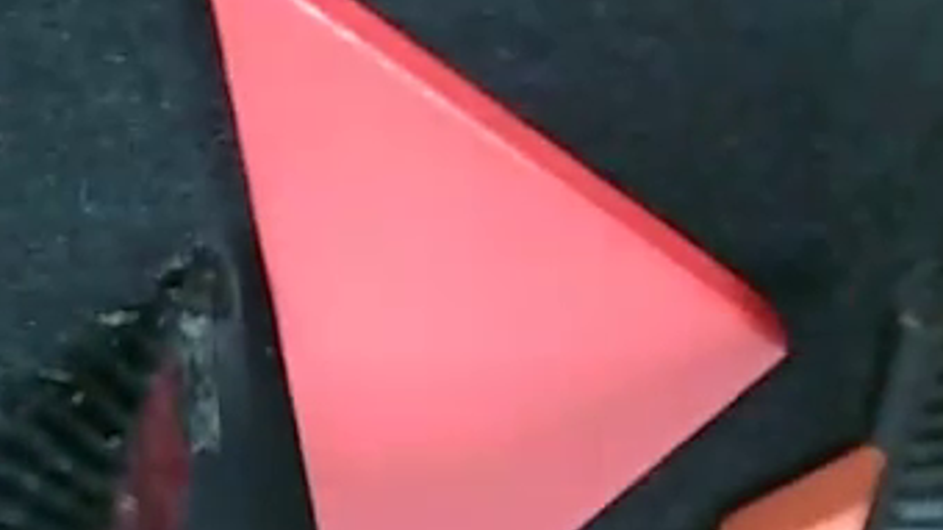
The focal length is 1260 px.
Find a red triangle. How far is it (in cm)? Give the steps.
Location: (450, 328)
Edges: (275, 310), (675, 230)
Size in pixels = √((675 - 275)² + (310 - 230)²) = 408 px
True size ≈ 4.0 cm
Depth = focal length × true size / size in pixels = 1260 × 4.0 / 408 = 12.4 cm
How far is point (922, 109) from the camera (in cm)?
12.0
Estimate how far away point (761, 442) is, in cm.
13.9
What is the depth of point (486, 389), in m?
0.129
